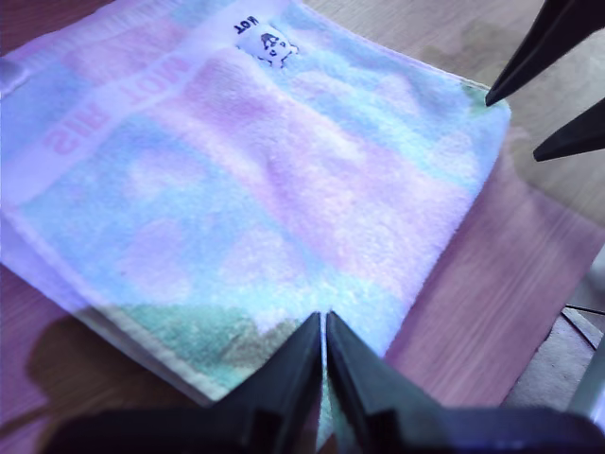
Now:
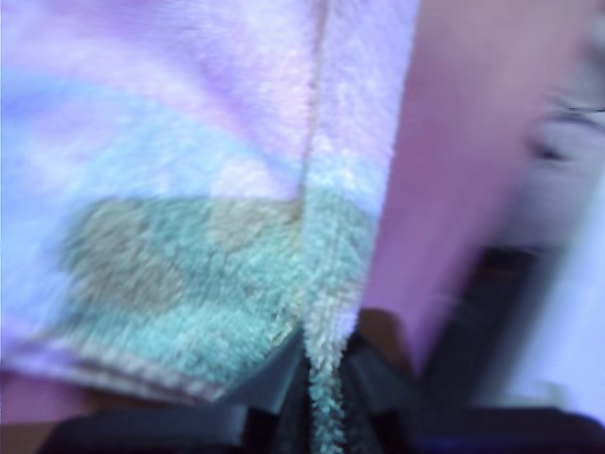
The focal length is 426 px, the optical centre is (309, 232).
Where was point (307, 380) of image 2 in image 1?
on the gripper
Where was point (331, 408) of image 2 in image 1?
moved
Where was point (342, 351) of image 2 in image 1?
on the gripper
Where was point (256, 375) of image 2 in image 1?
on the gripper
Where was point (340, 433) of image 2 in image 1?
on the gripper
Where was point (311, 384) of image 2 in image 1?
on the gripper
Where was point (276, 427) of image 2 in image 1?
on the gripper
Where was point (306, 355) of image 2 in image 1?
on the gripper
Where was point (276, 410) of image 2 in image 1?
on the gripper
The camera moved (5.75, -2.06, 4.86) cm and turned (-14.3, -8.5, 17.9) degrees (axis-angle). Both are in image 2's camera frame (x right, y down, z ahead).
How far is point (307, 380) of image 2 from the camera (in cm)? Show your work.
In image 1: it moves with the camera, so can't triangulate
Depth ≈ 10.2 cm
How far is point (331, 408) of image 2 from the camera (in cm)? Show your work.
In image 1: it moved, so can't triangulate
Depth ≈ 10.3 cm
